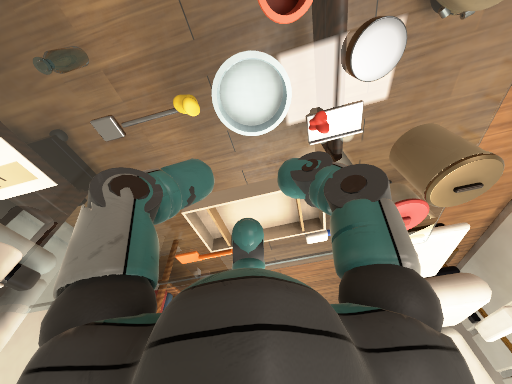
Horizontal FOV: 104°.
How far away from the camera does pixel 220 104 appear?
28.8cm

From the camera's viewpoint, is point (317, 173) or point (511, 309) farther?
point (511, 309)

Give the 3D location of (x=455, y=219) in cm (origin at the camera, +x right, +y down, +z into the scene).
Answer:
(176.4, 24.3, 178.6)

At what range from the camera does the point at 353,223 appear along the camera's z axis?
66mm

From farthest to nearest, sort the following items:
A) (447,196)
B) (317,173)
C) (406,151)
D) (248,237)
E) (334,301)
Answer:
1. (334,301)
2. (406,151)
3. (447,196)
4. (248,237)
5. (317,173)

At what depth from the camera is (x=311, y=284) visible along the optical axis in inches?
98.37

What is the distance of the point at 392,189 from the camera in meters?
0.42

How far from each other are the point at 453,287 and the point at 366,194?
2000mm

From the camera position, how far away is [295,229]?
0.48m

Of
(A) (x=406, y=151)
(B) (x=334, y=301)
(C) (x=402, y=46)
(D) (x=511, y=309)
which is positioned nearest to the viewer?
(C) (x=402, y=46)

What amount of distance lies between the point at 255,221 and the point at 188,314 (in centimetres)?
11.4

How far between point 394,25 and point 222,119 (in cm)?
23.9

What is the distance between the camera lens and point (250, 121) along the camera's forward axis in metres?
0.32

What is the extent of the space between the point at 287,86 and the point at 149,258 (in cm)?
27.4

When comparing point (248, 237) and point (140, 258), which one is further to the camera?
point (248, 237)

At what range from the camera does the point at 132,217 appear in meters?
0.07

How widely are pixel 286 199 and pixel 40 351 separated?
41.7cm

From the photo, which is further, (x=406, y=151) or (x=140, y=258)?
(x=406, y=151)

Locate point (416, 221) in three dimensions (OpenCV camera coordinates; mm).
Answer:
(338, 62, 425)

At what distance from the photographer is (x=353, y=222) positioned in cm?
6.6

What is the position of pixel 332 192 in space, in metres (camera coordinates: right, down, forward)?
(0.030, 0.000, 0.080)

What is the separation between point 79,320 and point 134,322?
0.45 inches

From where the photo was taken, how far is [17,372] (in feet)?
3.73
